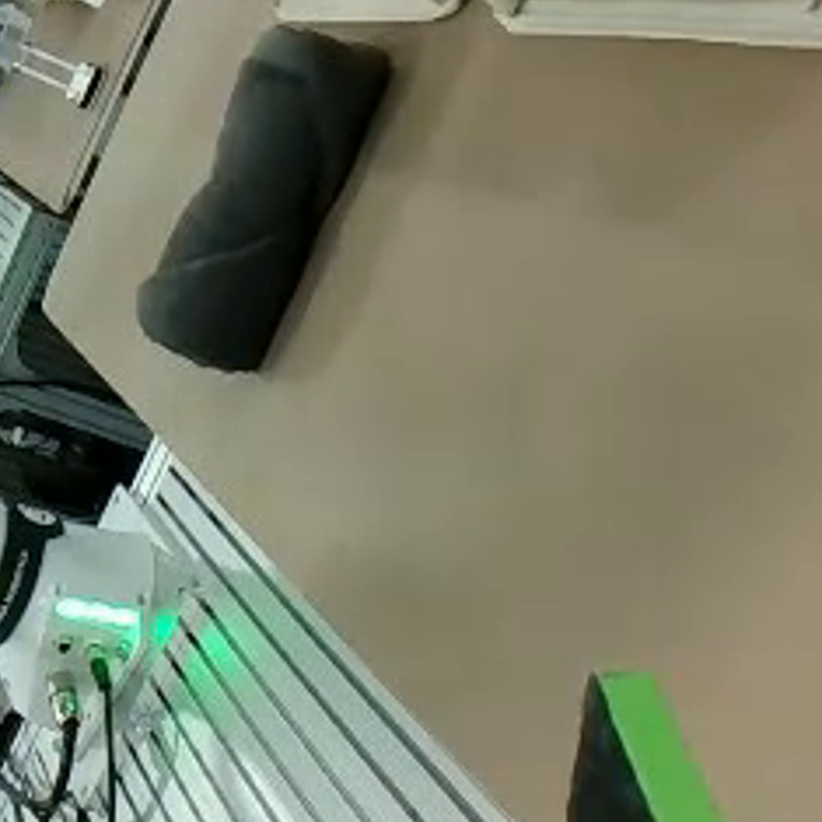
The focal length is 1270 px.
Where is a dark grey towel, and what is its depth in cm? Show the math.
Position in the image: (309, 92)
Endpoints: (186, 358), (333, 41)
Size in the image = sqrt((333 - 186)^2 + (358 - 41)^2) = 349 px
True size ≈ 20.7 cm
Distance from the camera = focal length * true size / size in the image = 1270 * 20.7 / 349 = 75.3 cm
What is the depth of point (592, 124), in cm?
56.3
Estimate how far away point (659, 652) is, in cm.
42.7
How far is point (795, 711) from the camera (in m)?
0.367
